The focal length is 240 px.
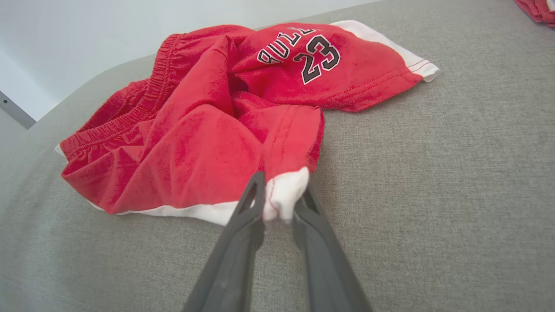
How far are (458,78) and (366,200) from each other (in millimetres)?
132

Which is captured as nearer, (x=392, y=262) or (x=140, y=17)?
(x=392, y=262)

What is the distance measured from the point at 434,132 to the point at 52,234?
353mm

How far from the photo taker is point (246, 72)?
213mm

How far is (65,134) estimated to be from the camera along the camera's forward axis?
37.2 cm

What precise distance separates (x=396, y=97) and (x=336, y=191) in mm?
97

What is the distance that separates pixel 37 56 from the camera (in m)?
0.851

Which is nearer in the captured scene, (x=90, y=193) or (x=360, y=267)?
(x=360, y=267)

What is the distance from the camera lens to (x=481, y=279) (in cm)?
10.4

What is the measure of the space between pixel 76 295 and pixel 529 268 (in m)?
0.290

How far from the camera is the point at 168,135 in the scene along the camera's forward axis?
0.552 feet

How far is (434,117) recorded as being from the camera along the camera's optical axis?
0.170m

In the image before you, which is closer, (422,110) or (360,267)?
(360,267)

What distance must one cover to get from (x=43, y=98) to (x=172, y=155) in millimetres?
1243

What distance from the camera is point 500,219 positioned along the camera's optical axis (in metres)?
0.116

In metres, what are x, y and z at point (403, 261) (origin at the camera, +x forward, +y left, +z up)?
(0.121, -0.067, -0.056)

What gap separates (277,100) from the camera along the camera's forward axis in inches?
8.28

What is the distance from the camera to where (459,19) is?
0.815 ft

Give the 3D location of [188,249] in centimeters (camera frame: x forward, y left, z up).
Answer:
(16.9, 6.3, -6.7)

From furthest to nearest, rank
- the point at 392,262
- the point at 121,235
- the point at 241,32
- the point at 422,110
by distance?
1. the point at 241,32
2. the point at 121,235
3. the point at 422,110
4. the point at 392,262

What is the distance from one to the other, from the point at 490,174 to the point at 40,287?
0.346 metres

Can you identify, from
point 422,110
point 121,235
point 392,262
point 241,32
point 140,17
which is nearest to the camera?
point 392,262

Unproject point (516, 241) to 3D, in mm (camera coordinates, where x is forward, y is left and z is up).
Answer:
(108, -120, -43)
